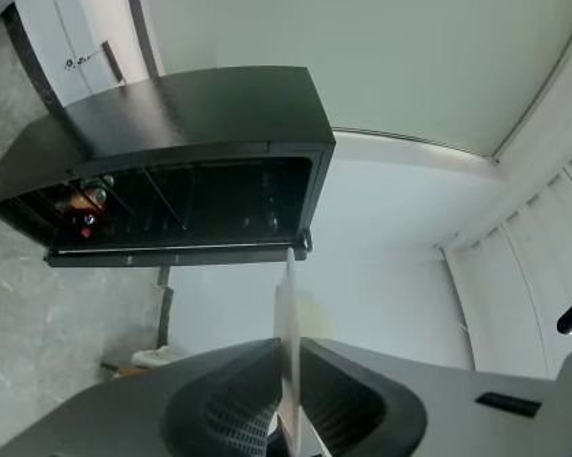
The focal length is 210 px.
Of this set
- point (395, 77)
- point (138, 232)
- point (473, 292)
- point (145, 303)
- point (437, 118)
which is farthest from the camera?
point (473, 292)

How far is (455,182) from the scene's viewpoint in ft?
3.35

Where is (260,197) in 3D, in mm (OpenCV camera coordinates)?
(-82, -100, 650)

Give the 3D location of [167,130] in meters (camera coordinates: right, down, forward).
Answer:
(-0.202, -0.168, 0.308)

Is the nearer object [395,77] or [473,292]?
[395,77]

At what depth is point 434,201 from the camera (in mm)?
1178

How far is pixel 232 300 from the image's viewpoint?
1493 mm

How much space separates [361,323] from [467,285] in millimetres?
1213

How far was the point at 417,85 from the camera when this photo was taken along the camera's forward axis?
75.7 centimetres

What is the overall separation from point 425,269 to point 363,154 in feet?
4.76

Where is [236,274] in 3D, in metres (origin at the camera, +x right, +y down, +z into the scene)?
(-0.394, 0.369, 1.599)

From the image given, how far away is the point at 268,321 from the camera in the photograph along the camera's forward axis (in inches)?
56.44

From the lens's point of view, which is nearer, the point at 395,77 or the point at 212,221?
the point at 212,221

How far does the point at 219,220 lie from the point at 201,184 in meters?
0.16

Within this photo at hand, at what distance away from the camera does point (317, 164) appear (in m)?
0.35

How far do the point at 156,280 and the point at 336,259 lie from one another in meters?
1.46

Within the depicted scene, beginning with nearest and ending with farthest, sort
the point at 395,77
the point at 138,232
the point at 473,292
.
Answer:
the point at 138,232 < the point at 395,77 < the point at 473,292

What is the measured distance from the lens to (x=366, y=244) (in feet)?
5.40

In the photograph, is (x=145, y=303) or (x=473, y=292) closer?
(x=145, y=303)

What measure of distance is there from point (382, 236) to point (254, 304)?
113.9 centimetres

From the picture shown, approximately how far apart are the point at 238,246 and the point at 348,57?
842 mm

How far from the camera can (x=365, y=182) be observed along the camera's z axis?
3.339 feet

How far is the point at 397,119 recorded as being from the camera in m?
0.93
